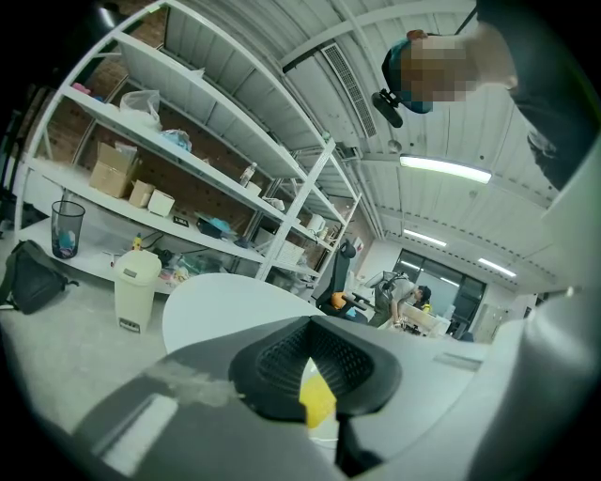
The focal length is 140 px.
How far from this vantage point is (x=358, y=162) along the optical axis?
2.01 m

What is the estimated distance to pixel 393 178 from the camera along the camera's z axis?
2.28 m

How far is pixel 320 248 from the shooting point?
275.0 cm

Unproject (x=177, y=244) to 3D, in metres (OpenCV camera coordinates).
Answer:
(-1.141, 0.014, 1.034)

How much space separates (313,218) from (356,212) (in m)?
2.08

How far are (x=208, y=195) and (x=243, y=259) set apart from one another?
0.81 metres

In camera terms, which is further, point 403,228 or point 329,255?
point 403,228

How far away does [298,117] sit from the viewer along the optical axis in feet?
3.27

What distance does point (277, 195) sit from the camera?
1720 millimetres

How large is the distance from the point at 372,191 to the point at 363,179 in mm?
906

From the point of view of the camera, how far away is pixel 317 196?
4.654ft

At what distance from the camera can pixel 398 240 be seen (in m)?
4.28

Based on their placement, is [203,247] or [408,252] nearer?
[203,247]

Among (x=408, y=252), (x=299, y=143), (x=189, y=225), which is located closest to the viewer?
(x=189, y=225)

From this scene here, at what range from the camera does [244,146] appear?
109.1 centimetres

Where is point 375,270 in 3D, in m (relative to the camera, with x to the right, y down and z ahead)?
(2.373, 0.892, 4.349)

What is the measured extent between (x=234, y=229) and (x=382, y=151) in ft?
8.12

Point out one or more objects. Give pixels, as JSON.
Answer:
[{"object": "corn", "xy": [317, 399]}]
